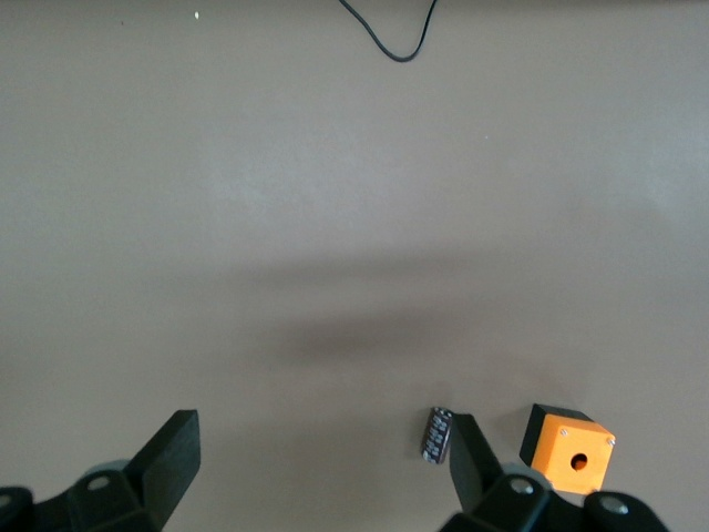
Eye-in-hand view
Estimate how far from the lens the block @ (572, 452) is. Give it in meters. The camera is 0.501 meters from the block @ (572, 452).
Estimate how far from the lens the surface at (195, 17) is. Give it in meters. The camera is 0.463 meters from the surface at (195, 17).
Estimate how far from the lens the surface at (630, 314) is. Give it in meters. The camera is 0.552 meters from the surface at (630, 314).
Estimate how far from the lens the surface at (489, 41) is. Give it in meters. The camera is 0.493 meters from the surface at (489, 41).
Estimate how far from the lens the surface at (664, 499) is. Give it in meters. The camera is 0.592 meters from the surface at (664, 499).
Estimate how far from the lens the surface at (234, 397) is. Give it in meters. The camera is 0.521 meters from the surface at (234, 397).
